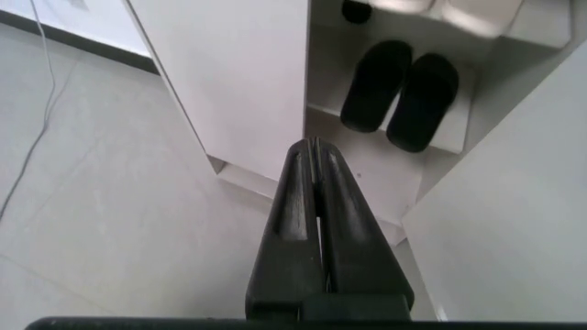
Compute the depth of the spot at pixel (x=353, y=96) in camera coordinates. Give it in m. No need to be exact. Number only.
0.49
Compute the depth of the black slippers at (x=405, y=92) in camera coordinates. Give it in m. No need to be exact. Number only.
0.46
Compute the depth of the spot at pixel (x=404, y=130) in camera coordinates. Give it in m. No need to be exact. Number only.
0.44
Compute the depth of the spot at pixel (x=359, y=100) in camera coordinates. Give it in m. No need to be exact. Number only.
0.49
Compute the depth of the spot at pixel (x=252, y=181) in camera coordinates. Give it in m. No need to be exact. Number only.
0.77
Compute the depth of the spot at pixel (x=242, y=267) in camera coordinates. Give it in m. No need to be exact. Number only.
0.70
